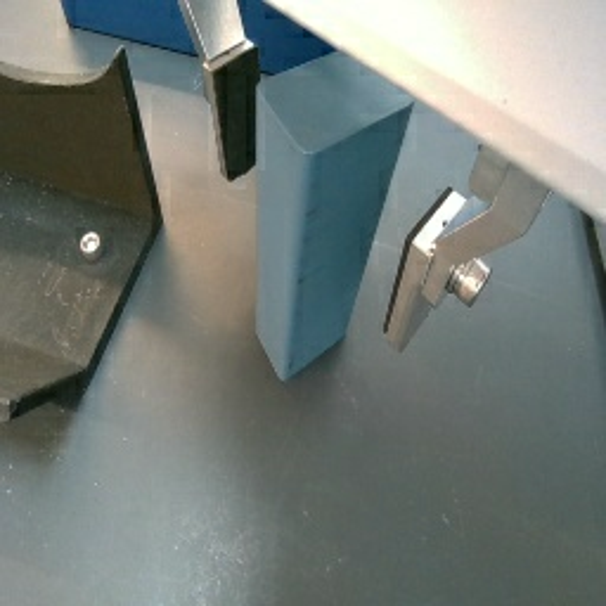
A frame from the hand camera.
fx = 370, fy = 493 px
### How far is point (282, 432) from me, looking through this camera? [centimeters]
16.3 centimetres

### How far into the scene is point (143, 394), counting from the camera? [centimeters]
16.5 centimetres

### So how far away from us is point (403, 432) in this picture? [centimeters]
16.8 centimetres

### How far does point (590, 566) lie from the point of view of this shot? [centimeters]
15.0 centimetres

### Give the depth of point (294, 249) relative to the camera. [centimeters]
11.4 centimetres

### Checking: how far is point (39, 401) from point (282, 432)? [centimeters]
9.5 centimetres

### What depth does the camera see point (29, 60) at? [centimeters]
26.2 centimetres

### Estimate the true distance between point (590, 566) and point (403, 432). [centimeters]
8.2 centimetres

